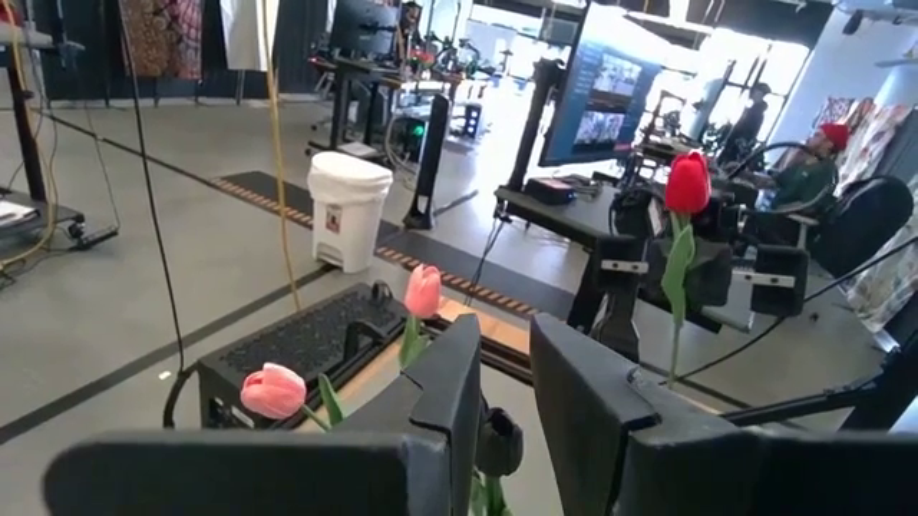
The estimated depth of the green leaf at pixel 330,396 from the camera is 39cm.
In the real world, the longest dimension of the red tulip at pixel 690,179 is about 5cm.
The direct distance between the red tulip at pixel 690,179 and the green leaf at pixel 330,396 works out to 34cm.
